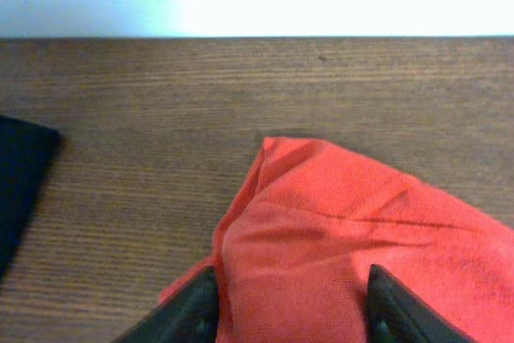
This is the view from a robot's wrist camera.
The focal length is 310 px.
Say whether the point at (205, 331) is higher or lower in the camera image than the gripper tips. The point at (205, 331) is lower in the camera image.
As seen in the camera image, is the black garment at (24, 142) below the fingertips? No.
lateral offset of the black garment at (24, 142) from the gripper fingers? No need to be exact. 138 mm to the left, approximately.
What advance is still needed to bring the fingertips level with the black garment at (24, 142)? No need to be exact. 76 mm more.
